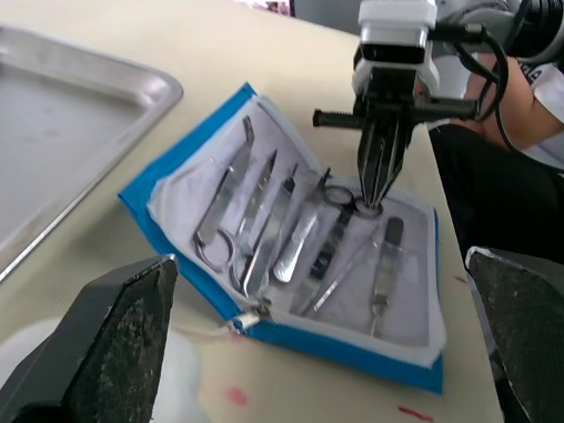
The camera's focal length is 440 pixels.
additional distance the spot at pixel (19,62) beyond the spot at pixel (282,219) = 10 centimeters
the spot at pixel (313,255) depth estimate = 26 centimeters
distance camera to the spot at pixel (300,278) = 24 centimeters
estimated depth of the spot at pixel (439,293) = 26 centimeters
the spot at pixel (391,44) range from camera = 28 centimeters
